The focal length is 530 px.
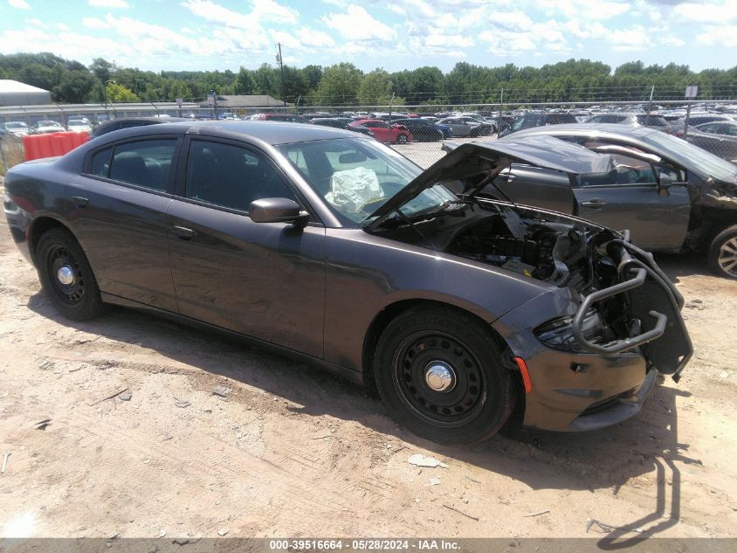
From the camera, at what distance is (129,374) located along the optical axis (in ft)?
12.4

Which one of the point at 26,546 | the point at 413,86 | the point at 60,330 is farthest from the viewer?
the point at 413,86

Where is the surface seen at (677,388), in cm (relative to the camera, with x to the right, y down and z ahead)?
(212, 77, 361)

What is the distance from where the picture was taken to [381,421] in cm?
318

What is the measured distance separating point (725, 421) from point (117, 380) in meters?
3.98

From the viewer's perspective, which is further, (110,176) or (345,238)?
(110,176)

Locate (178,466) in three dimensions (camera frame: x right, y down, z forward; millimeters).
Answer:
(-1013, 1015, 2802)

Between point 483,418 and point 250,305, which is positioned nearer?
point 483,418

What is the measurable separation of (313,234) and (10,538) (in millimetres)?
2057

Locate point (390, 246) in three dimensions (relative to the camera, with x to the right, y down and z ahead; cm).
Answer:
(13, -17, 296)

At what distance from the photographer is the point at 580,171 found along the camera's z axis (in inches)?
108

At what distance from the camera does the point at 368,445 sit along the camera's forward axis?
2.97m

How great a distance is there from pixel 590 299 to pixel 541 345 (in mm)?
313

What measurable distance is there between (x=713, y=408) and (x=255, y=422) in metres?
2.90

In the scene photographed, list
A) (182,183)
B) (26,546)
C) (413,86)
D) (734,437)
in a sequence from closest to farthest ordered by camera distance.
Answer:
(26,546), (734,437), (182,183), (413,86)

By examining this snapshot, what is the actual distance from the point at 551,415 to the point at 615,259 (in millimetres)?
1297

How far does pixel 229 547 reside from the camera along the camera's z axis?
89.7 inches

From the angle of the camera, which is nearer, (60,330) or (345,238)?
(345,238)

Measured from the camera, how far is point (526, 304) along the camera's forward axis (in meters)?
2.56

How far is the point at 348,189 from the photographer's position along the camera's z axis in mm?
3533

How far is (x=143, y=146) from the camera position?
4.04 meters

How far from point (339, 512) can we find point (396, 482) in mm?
343

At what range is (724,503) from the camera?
8.29 ft
